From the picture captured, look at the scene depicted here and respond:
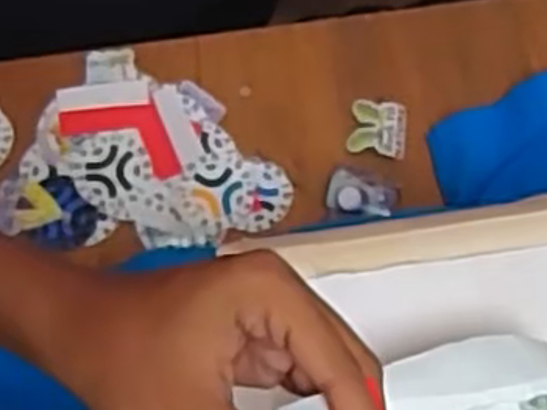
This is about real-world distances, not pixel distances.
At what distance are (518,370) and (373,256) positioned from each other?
0.099 meters

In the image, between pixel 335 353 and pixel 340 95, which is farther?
pixel 340 95

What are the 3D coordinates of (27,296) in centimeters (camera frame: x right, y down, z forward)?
(-9.3, 3.5, 38.3)

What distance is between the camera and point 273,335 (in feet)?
1.217

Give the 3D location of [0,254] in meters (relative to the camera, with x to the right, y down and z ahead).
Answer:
(-0.106, 0.019, 0.393)

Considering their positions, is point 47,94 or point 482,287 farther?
point 47,94

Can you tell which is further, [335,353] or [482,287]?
[482,287]

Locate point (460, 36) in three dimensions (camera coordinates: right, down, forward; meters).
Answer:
(0.144, -0.130, 0.778)

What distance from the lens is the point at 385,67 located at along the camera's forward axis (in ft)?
2.538

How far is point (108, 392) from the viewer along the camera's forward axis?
1.220 feet

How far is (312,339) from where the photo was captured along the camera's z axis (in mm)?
370

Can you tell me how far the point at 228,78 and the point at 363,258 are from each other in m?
0.248

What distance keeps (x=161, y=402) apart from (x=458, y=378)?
0.784 ft

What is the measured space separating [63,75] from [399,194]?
0.269 m

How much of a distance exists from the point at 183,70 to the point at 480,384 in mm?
347

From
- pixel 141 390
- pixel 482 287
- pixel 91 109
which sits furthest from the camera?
pixel 91 109

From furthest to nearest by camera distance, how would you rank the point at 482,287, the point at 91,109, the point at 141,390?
the point at 91,109 → the point at 482,287 → the point at 141,390

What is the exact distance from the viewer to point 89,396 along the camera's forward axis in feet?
1.230

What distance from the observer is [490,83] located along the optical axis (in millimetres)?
779

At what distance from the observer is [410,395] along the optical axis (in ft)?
1.825

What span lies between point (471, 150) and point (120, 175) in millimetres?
260

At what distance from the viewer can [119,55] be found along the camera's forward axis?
2.531 feet

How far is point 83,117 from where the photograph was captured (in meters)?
0.751
